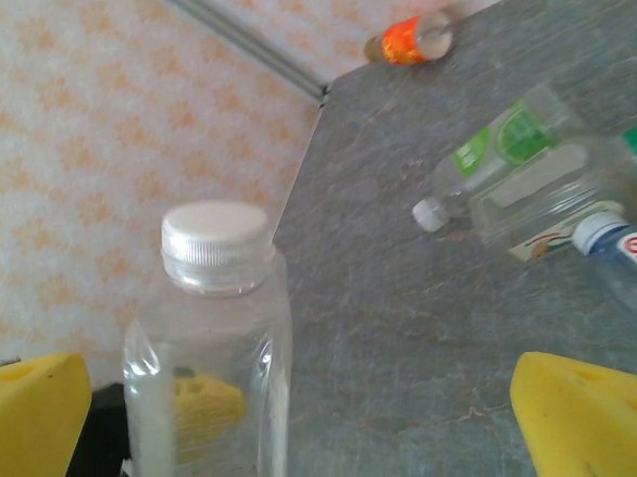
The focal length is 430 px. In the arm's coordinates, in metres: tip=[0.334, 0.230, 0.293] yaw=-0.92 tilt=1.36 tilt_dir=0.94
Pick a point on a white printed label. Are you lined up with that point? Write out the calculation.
White printed label: pixel (626, 242)
Spot straight below the gripper: right of the image
Offset right in the image ≈ 0.038 m (measured in the arm's xy plane; from this camera angle, the point appears left of the landing spot)
Offset up in the image ≈ 0.122 m
Image right, in the arm's axes = (cos(yaw), sin(yaw)) = (cos(-0.92), sin(-0.92)) = (0.606, -0.796)
Image up, in the arm's axes = (-sin(yaw), cos(yaw)) = (0.796, 0.606)
Move = offset right × image right + offset up × image up = 0.038 × (0.606, -0.796) + 0.122 × (0.796, 0.606) = (0.120, 0.044) m
New position = tip + move = (0.334, 0.230) + (0.120, 0.044) = (0.454, 0.274) m
Distance to move = √(0.120² + 0.044²) = 0.128 m
Lined up (within 0.02 m)? 0.128 ≥ 0.02, so no
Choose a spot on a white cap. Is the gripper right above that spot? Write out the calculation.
White cap: pixel (431, 215)
Spot straight below the gripper: right of the image
Offset right in the image ≈ -0.086 m
Offset up in the image ≈ 0.242 m
Image right, in the arm's axes = (cos(yaw), sin(yaw)) = (cos(-0.92), sin(-0.92)) = (0.606, -0.796)
Image up, in the arm's axes = (-sin(yaw), cos(yaw)) = (0.796, 0.606)
Move = offset right × image right + offset up × image up = -0.086 × (0.606, -0.796) + 0.242 × (0.796, 0.606) = (0.141, 0.215) m
New position = tip + move = (0.334, 0.230) + (0.141, 0.215) = (0.475, 0.445) m
Distance to move = √(0.141² + 0.215²) = 0.257 m
Lined up (within 0.02 m)? 0.257 ≥ 0.02, so no
